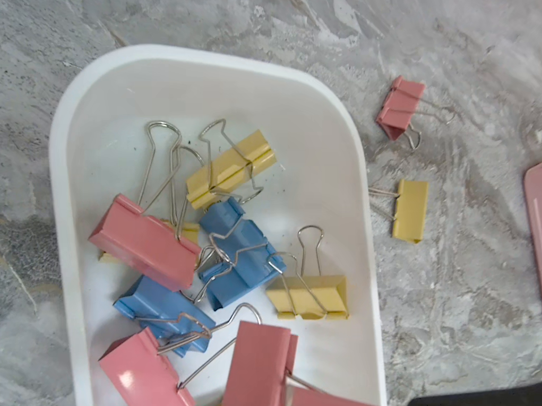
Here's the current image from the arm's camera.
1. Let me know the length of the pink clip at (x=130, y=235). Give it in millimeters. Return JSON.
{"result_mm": 51}
